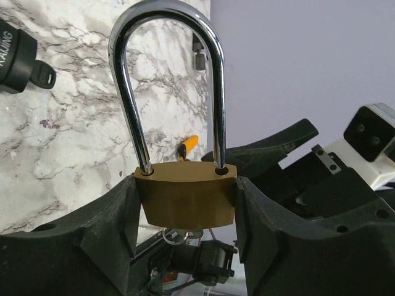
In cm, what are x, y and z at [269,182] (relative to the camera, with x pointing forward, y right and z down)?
(24.6, 7.2, 3.2)

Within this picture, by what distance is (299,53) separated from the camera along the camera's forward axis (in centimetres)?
74.6

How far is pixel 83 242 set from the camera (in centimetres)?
6.8

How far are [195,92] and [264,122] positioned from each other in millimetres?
248

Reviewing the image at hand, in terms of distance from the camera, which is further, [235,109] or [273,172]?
[235,109]

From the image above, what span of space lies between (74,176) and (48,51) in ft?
0.495

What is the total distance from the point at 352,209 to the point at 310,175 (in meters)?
0.060

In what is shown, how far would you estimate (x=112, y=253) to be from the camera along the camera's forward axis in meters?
0.091

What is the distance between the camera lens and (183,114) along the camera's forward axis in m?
0.622

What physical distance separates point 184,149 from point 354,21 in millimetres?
620

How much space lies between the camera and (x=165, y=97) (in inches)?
20.92

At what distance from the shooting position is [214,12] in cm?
83.6

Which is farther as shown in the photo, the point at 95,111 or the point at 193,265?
the point at 193,265

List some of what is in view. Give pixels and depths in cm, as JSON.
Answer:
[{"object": "brass padlock", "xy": [185, 197], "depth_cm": 12.9}, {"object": "tall silver shackle", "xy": [126, 92], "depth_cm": 10.2}]

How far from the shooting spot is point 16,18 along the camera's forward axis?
0.236 meters

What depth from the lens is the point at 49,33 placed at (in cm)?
26.8

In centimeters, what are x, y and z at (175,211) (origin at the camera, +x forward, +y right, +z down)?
(13.3, -1.3, 3.3)

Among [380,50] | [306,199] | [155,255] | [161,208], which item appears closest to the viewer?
[161,208]
